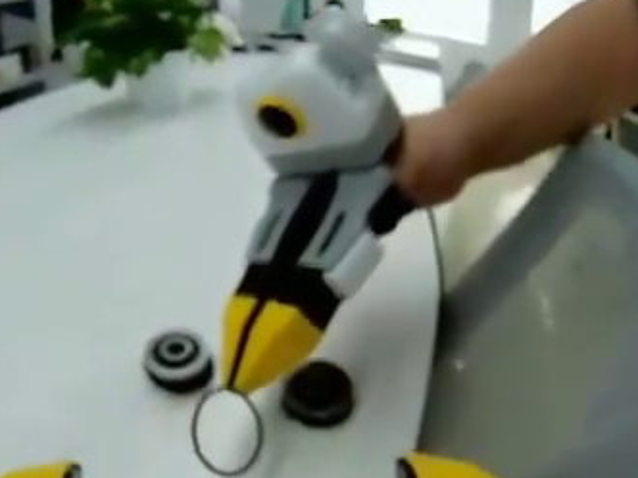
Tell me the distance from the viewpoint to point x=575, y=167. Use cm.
Approximately 25.4 centimetres.
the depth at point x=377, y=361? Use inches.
Somewhere near 10.9 inches.
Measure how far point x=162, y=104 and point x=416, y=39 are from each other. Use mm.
My estimate is 4465 millimetres.
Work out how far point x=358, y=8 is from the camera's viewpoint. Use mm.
Looks like 4383 millimetres.
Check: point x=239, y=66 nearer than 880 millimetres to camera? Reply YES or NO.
NO.
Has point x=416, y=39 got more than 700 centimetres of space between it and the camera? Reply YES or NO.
NO.
